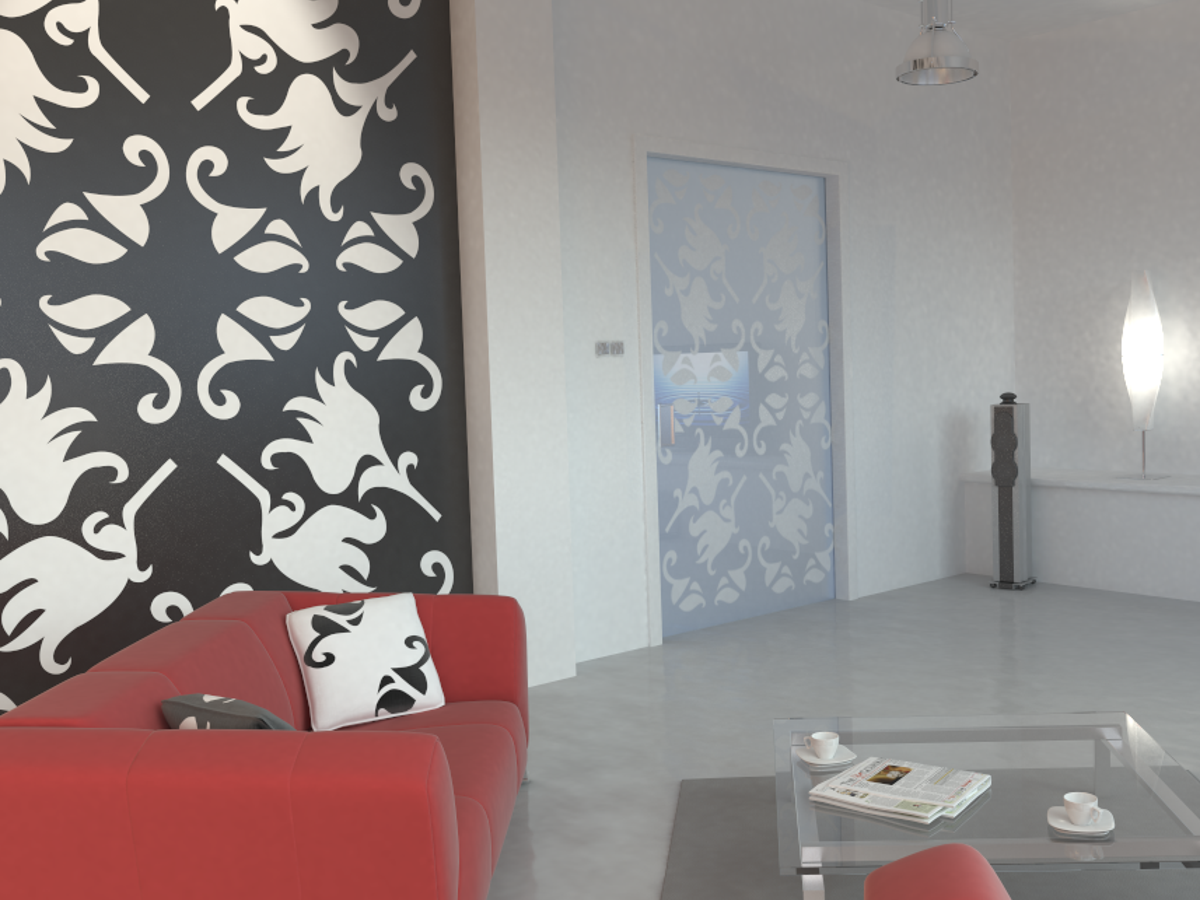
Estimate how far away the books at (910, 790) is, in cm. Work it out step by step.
Edges: (809, 795), (990, 776)
Physical size ≈ 46.8 cm
Apparent size = √((990 - 809)² + (795 - 776)²) = 182 px
Focal length ≈ 1240 px
Depth = focal length × physical size / apparent size = 1240 × 46.8 / 182 = 318.9 cm
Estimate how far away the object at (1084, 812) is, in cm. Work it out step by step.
Edges: (1046, 816), (1113, 816)
Physical size ≈ 15.7 cm
Apparent size = 1113 - 1046 = 67 px
Depth = focal length × physical size / apparent size = 1240 × 15.7 / 67 = 290.6 cm
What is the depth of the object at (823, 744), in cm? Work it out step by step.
Edges: (796, 754), (856, 755)
Physical size ≈ 16.9 cm
Apparent size = √((856 - 796)² + (755 - 754)²) = 60 px
Depth = focal length × physical size / apparent size = 1240 × 16.9 / 60 = 349.3 cm
